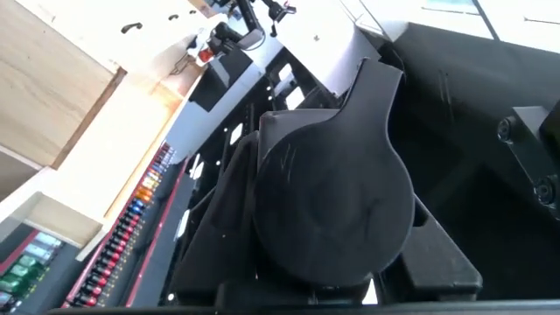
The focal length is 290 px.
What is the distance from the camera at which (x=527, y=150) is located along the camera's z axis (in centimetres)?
19.5

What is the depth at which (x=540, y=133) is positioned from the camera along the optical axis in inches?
7.51

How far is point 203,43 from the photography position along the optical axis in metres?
1.423

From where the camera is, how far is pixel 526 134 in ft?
0.643

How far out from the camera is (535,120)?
199 mm

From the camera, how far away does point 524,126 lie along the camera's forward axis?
198mm

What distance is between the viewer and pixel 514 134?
20.9 cm
